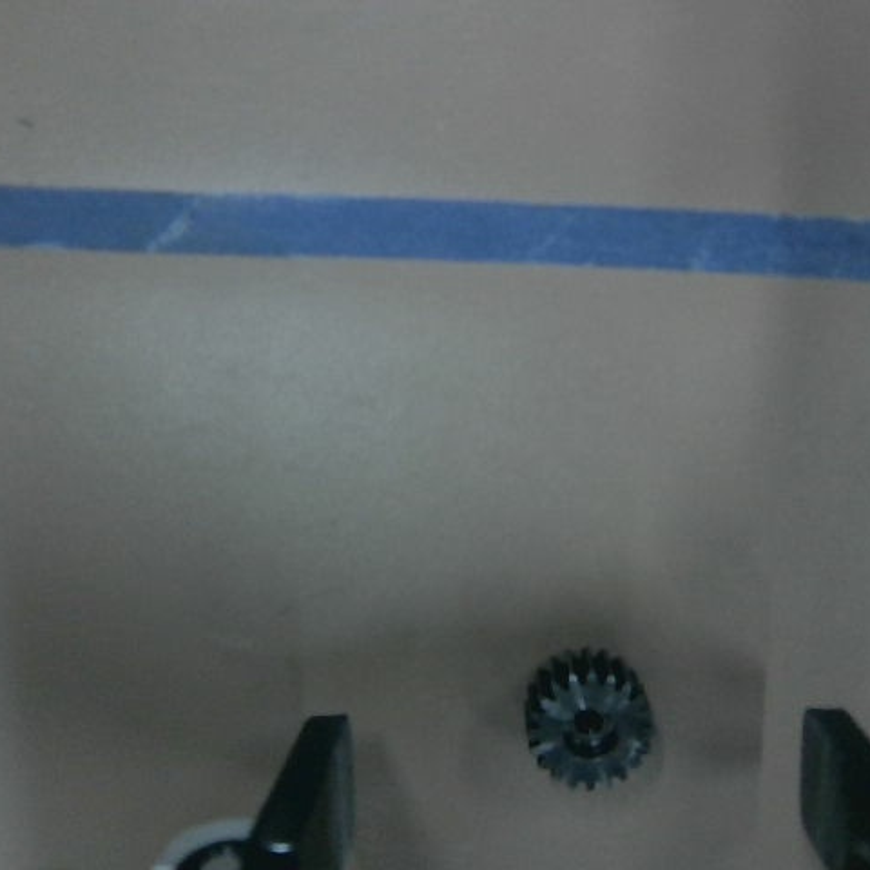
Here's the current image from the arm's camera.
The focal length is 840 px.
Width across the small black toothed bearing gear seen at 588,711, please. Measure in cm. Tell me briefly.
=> Measured across, the small black toothed bearing gear seen at 588,711 comes to 2.2 cm.
